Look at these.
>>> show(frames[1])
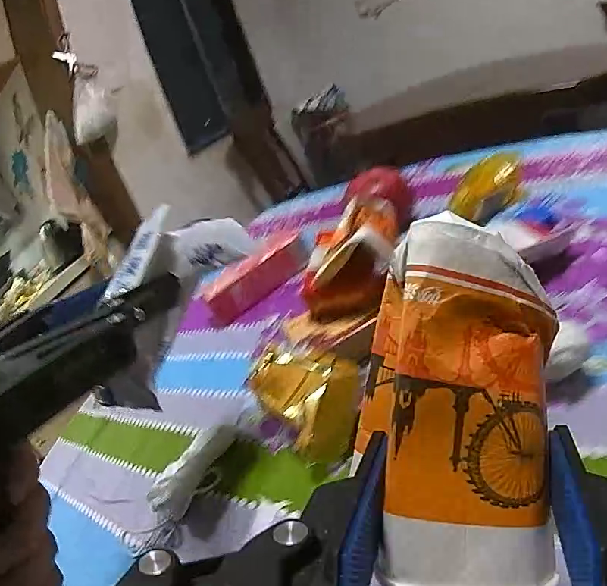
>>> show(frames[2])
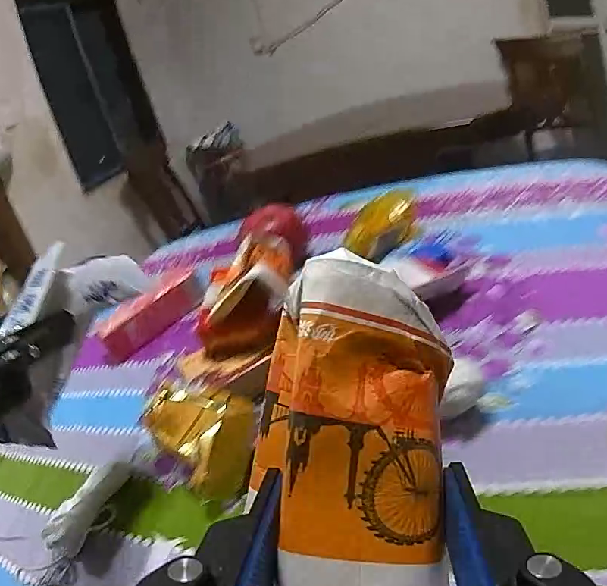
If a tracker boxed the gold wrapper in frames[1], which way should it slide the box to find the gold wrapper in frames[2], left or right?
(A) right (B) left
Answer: B
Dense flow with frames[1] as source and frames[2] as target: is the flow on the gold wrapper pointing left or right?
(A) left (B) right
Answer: A
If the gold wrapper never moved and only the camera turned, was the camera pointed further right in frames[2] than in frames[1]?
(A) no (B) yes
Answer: B
